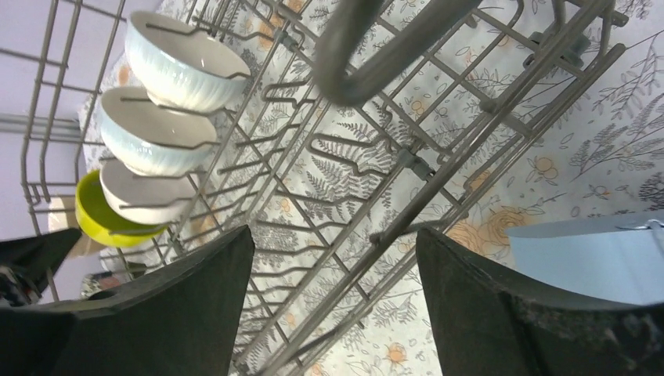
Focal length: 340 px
Q: Does the end effector need a leftward or rightward shift to align with the yellow-green bowl at <106, 227>?
A: left
Q: Estimate how far the cream round bowl at <157, 139> sits to the left or right of the gripper tips. (Unit: cm) Just the number. Positive means right.
A: -17
Q: How far are the pincers' tips from the white bowl at <183, 64> in cm? Just the number.
A: 23
Q: Determine if the end effector, advanced 20 cm along its pointing direction, would still be short of the yellow-green bowl at <106, 227>. Yes or no?
A: no
